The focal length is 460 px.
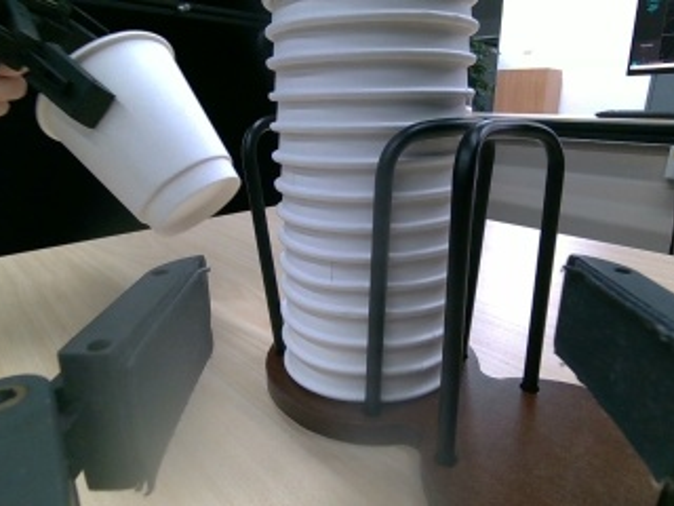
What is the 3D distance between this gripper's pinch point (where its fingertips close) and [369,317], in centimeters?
6.9

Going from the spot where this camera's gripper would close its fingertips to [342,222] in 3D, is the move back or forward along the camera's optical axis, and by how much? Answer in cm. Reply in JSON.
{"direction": "forward", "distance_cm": 6.2}

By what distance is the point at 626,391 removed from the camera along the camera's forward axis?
0.077 meters

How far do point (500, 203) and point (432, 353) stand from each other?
1501 millimetres

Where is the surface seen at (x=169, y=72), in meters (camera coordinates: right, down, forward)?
(-0.097, -0.105, 0.266)

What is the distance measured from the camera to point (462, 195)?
140mm

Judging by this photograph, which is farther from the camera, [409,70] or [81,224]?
[81,224]

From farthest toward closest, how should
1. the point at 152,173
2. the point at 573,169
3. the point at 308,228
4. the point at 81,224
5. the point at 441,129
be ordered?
the point at 573,169, the point at 81,224, the point at 152,173, the point at 308,228, the point at 441,129

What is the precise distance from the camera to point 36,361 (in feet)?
0.844

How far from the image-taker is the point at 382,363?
18.4cm

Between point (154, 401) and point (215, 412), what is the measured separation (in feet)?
0.491

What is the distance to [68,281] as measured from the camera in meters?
0.372

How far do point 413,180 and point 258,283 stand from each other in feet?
0.708

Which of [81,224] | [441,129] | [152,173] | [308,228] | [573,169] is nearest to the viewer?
[441,129]

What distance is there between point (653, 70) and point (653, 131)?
0.718 m

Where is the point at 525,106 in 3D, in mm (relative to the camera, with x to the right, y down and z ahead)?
(1640, -1273, 3933)

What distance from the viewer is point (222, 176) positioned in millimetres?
264

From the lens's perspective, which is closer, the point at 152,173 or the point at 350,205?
the point at 350,205

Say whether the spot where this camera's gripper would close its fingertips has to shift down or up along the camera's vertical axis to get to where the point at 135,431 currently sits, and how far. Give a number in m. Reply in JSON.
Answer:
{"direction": "down", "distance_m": 0.020}

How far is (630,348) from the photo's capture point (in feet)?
0.248

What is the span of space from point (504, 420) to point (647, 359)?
127 millimetres

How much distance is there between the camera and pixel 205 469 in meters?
0.180

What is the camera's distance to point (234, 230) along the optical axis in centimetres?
50.7

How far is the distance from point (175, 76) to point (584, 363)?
263 millimetres

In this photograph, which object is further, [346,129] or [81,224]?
[81,224]

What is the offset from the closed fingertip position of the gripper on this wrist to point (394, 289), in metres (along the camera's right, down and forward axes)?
(0.012, 0.008, 0.067)

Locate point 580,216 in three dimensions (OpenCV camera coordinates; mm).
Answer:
(760, -116, 1411)
